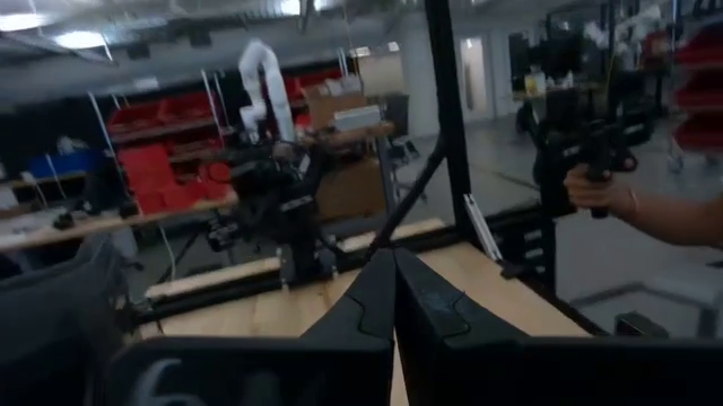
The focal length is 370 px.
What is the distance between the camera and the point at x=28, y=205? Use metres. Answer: Approx. 4.097m
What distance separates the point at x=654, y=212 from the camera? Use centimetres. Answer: Approx. 68.3cm
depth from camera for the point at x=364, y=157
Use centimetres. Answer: Approx. 293.1cm
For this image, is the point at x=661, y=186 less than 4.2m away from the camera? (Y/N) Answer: Y
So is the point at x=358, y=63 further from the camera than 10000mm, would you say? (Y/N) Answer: N
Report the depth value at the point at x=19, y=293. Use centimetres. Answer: Approx. 25.3cm
